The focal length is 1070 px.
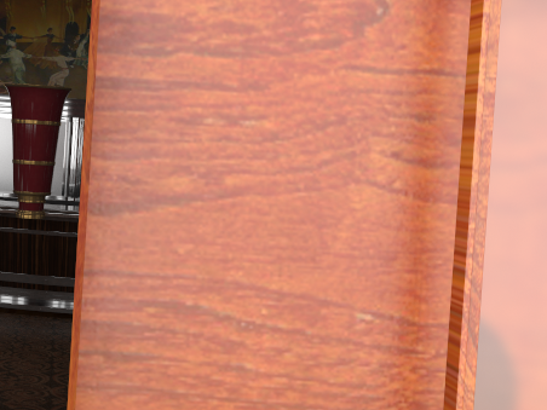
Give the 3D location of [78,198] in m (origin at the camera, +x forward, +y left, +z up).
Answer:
(13.13, 2.42, 0.07)

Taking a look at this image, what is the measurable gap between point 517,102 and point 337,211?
0.25 m

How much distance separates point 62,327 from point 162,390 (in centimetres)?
870

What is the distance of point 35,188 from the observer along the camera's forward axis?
5937 mm

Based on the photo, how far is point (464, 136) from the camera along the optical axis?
4.12 feet

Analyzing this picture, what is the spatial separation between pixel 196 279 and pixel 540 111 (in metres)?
0.45

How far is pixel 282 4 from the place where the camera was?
51.3 inches

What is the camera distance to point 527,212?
1.26 metres

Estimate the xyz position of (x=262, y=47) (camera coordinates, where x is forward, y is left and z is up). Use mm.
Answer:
(1303, 14, 191)

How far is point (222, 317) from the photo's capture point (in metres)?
1.32

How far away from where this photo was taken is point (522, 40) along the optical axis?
1247mm

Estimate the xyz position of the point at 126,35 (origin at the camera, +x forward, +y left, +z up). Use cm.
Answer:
(128, 18, 20)

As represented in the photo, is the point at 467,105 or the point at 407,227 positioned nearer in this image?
the point at 467,105

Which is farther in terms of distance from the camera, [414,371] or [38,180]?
[38,180]

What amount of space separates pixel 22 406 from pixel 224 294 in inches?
166

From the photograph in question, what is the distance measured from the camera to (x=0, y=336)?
9.08 m

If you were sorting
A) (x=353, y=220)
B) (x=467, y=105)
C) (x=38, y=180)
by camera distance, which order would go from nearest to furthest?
(x=467, y=105)
(x=353, y=220)
(x=38, y=180)

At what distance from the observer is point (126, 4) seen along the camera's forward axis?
4.19 feet

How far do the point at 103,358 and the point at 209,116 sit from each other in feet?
1.05

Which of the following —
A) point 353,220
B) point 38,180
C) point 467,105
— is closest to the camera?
point 467,105

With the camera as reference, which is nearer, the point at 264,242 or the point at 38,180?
the point at 264,242

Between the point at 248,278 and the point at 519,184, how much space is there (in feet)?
1.10

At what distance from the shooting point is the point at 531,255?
4.15 ft
